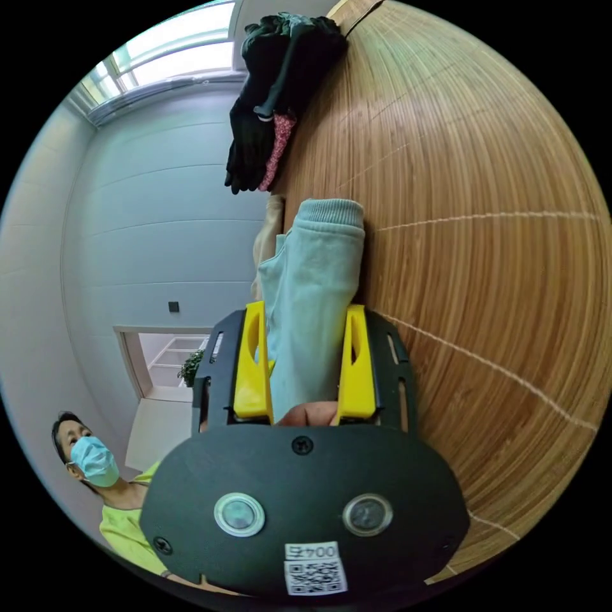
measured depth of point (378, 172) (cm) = 9.6
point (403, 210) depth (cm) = 8.1
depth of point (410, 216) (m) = 0.078
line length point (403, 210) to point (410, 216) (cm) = 0.7
